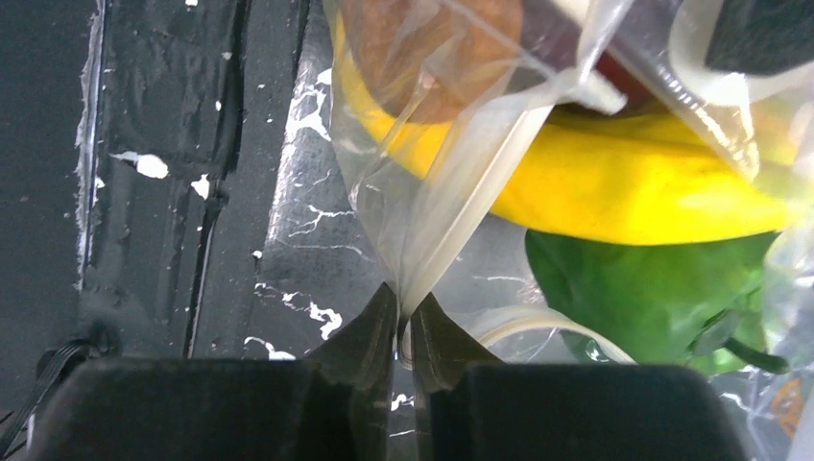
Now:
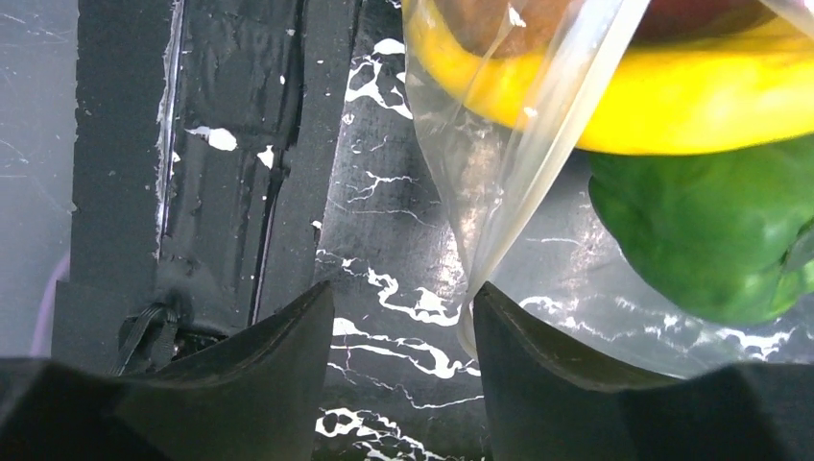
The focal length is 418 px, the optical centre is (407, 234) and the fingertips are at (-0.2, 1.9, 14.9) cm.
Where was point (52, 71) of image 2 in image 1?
out of view
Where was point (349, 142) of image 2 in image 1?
[290, 175]
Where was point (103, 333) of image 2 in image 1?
[18, 367]
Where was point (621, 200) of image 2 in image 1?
[550, 261]
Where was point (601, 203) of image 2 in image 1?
[533, 258]
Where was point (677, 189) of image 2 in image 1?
[595, 266]
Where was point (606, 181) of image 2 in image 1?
[538, 239]
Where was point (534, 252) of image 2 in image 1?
[479, 289]
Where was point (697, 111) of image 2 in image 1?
[615, 204]
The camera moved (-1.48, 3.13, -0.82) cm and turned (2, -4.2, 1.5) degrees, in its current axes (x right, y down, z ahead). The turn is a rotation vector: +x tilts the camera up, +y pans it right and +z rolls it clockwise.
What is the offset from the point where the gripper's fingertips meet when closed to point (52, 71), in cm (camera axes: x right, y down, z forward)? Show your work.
Same point in image 1: out of view, so can't triangulate
Estimated depth: about 23.8 cm
Right of the camera: about -20.5 cm
Down from the camera: about -9.4 cm
From the fingertips = (right, down, depth) - fingertips = (-20.5, -9.4, 23.8) - (-0.2, 1.9, 14.9) = (-20.3, -11.3, 8.9) cm
Would closing now pinch that exact spot? no
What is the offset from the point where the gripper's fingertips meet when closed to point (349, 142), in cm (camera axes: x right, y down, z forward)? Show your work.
Same point in image 1: (290, 175)
Lens distortion: small
Without the rotation = (290, 175) rotated by (-2, 4.2, -1.5) degrees = (322, 193)
Shift in y = 193 - 142 = 51 px
Pixels from centre = 193 - 234 = -41 px
Depth = (focal length * move down - pixels from centre * move ahead) / shift = (418 * 3.13 - (-41) * (-0.82)) / 51 = (1308.34 - 33.62) / 51 = 1274.72 / 51 = 25.0 cm
Right of the camera = (x - centre x) * depth / focal length = (349 - 407) * 25.0 / 418 = -3.5 cm
Down from the camera = (y - centre y) * depth / focal length = (142 - 234) * 25.0 / 418 = -5.5 cm
From the fingertips = (right, down, depth) - fingertips = (-3.5, -5.5, 25.0) - (-0.2, 1.9, 14.9) = (-3.3, -7.4, 10.1) cm
Would closing now pinch that exact spot? no
